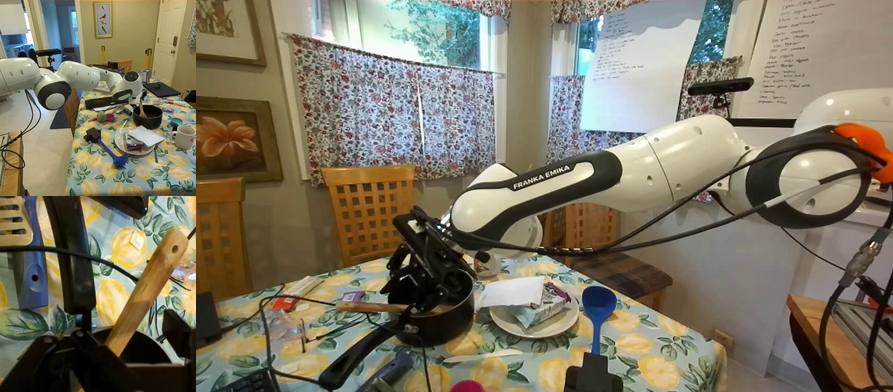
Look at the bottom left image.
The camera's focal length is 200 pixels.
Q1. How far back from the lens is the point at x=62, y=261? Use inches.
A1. Approximately 5.9 in

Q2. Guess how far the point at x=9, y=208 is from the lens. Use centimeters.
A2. Approximately 20.2 cm

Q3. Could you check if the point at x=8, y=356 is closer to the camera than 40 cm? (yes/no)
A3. Yes

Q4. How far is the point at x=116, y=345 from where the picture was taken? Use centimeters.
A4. Approximately 17.7 cm

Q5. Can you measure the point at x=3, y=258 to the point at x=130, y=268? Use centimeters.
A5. Approximately 18.9 cm

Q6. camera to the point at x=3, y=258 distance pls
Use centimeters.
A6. Approximately 21.6 cm

